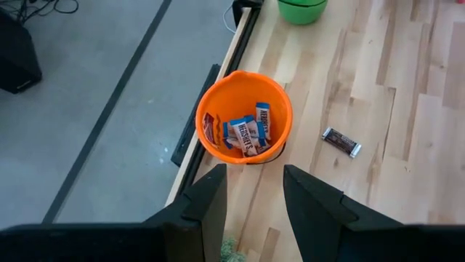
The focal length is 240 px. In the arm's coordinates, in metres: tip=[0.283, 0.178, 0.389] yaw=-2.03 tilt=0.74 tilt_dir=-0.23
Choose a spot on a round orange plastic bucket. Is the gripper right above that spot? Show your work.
Round orange plastic bucket: pixel (229, 99)
Where the gripper would land: (280, 213)
Offset right in the image ≈ -0.083 m
Offset up in the image ≈ 0.217 m
Image right, in the arm's axes = (cos(yaw), sin(yaw)) = (cos(-2.03), sin(-2.03)) = (-0.443, -0.896)
Image up, in the arm's axes = (-sin(yaw), cos(yaw)) = (0.896, -0.443)
Move = offset right × image right + offset up × image up = -0.083 × (-0.443, -0.896) + 0.217 × (0.896, -0.443) = (0.231, -0.022) m
Target = tip + move = (0.283, 0.178) + (0.231, -0.022) = (0.514, 0.156) m
Length of the move = √(0.231² + (-0.022)²) = 0.232 m
Lined up (within 0.02 m)? 0.232 ≥ 0.02, so no
